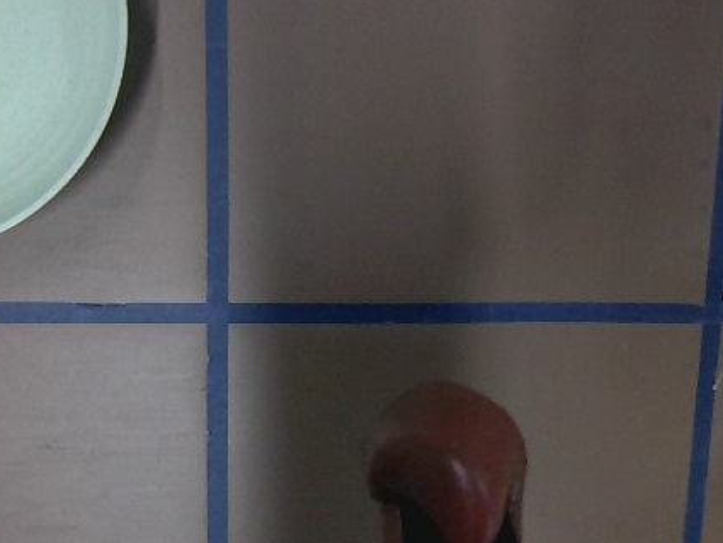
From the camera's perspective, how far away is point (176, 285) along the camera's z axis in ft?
1.21

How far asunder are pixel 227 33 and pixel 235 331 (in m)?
0.14

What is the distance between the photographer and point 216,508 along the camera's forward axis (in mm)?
386

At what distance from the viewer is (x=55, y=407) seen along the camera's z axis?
37.4 cm

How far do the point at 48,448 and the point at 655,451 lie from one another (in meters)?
0.30

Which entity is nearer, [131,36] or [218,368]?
[131,36]

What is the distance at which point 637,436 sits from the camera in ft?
1.28

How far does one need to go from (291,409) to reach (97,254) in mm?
115

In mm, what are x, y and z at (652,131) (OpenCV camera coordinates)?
(138, -66, 366)

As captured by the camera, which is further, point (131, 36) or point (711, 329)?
point (711, 329)

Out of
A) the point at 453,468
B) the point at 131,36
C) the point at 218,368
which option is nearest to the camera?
the point at 453,468

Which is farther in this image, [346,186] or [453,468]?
[346,186]

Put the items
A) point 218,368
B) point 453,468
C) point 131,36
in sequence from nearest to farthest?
1. point 453,468
2. point 131,36
3. point 218,368

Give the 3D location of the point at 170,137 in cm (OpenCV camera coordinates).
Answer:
(-8.5, -6.0, 35.7)

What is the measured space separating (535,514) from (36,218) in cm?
27.8

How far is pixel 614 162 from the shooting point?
368 millimetres

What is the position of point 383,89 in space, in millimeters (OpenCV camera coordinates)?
(10, -83, 358)

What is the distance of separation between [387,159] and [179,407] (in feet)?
0.50

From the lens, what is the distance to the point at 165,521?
1.266 feet

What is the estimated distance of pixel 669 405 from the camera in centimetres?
38.8

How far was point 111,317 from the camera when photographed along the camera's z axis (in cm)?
36.9

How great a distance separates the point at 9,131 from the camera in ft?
1.15

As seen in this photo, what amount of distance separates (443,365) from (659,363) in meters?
0.11
